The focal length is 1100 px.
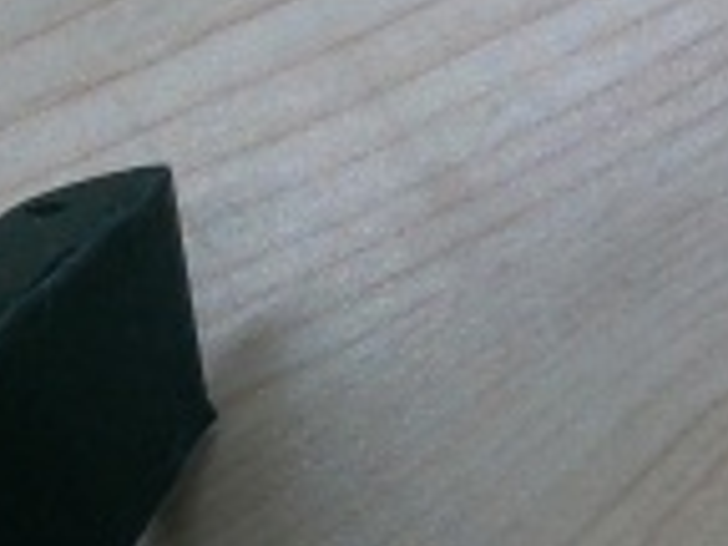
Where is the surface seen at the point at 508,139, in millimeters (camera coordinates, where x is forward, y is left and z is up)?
(116, -15, 14)

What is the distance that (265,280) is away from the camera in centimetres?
11.5

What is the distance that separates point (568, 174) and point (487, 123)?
10 millimetres

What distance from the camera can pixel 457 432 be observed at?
0.345 feet

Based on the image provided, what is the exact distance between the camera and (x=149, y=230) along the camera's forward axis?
0.286 feet

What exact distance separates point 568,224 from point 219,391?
0.038 m

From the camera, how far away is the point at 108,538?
0.275 feet

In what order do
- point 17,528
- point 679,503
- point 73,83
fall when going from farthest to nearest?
point 73,83, point 679,503, point 17,528

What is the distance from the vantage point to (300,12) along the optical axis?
126 millimetres

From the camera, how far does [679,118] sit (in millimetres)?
113

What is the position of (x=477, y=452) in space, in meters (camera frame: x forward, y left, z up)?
(0.104, -0.011, -0.017)

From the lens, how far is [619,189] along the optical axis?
11.1 cm

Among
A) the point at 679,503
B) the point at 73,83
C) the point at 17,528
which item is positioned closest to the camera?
the point at 17,528

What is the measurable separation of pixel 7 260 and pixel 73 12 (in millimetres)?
57

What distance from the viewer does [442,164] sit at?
11.6 cm

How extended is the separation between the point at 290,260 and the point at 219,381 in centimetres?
1.4

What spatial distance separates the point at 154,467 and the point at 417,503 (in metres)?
0.026

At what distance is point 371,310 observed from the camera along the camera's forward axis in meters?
0.111

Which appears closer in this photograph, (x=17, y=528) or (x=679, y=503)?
(x=17, y=528)

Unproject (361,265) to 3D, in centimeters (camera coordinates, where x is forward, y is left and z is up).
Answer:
(11.3, 0.0, 0.1)

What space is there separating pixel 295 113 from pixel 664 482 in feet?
0.180

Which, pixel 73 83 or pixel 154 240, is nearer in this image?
pixel 154 240
